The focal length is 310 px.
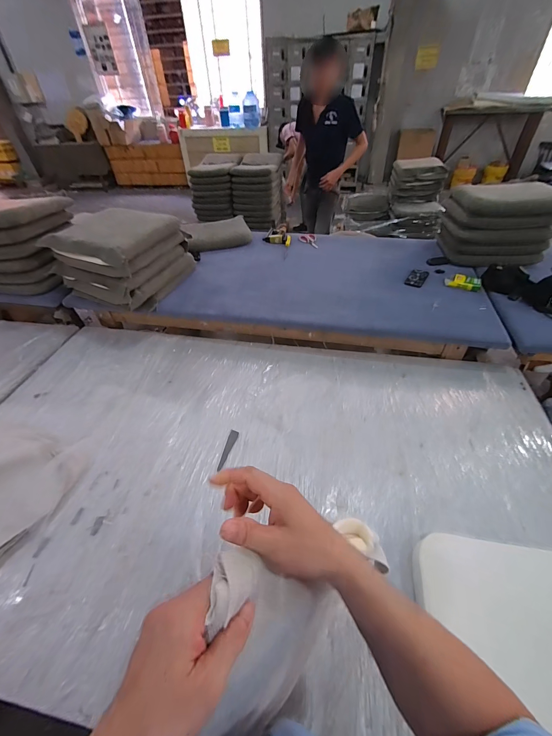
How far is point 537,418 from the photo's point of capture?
1069mm

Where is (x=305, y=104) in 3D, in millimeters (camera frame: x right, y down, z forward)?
(194, -1748, 2038)

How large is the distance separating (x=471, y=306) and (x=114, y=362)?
61.65 inches

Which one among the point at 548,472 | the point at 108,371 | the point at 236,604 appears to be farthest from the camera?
the point at 108,371

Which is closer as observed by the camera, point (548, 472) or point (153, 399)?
point (548, 472)

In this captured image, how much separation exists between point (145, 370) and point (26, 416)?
0.443 meters

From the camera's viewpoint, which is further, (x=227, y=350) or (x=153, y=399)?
(x=227, y=350)

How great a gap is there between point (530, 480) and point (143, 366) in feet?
4.691

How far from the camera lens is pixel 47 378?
1.307 metres

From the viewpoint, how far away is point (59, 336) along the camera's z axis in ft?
4.904

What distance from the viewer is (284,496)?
0.332 m

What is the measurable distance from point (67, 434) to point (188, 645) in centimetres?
104.5

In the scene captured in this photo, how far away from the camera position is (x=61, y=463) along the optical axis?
0.982 metres

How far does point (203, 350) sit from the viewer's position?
4.582 feet

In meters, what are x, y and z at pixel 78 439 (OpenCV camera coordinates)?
(-0.680, 0.246, 1.059)

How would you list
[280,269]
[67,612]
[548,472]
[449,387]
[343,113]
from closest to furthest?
[67,612] → [548,472] → [449,387] → [280,269] → [343,113]

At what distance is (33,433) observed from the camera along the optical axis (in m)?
1.074

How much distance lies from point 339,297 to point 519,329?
2.465ft

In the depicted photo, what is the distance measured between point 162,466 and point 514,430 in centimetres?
118.1

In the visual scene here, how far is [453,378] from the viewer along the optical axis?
1.222 m

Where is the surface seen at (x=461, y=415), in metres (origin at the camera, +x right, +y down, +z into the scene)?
(0.663, 0.170, 1.097)

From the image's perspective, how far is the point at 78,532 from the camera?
2.809ft

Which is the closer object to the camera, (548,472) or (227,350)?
(548,472)
